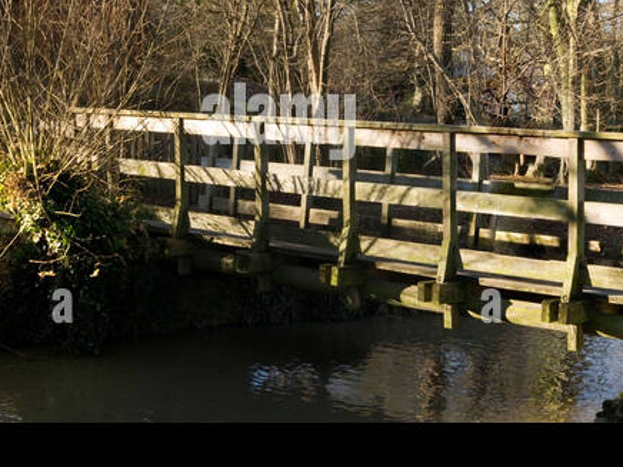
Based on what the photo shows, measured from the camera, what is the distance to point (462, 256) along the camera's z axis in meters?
9.82

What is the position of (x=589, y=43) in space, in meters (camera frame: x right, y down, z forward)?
(3.22, -2.21, 14.75)

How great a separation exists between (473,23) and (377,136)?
6385 millimetres

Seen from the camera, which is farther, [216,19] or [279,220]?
[216,19]

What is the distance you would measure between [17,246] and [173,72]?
24.1 ft

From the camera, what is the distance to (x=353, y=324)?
1464 centimetres

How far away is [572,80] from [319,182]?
5340 mm

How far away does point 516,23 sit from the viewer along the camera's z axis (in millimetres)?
15981

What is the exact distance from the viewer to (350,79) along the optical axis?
20.0 m

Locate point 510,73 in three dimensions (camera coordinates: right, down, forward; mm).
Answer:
(2528, -2035, 16134)

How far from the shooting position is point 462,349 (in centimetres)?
1311

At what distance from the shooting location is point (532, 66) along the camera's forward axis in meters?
16.5

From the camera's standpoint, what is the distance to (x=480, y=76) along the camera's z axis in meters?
16.8

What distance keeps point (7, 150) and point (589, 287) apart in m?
5.38

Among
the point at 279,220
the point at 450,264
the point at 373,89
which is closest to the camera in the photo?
the point at 450,264

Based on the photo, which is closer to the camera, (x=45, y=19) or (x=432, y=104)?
(x=45, y=19)

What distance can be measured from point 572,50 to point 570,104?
2.83 ft

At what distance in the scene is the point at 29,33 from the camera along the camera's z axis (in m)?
11.1

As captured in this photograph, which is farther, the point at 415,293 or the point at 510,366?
the point at 510,366

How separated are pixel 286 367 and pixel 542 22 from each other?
570 cm

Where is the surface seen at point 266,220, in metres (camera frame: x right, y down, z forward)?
(-0.40, -0.11, 11.11)

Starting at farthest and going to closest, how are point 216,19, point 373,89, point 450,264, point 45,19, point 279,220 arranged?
point 373,89 → point 216,19 → point 279,220 → point 45,19 → point 450,264

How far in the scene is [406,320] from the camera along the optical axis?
1503 centimetres
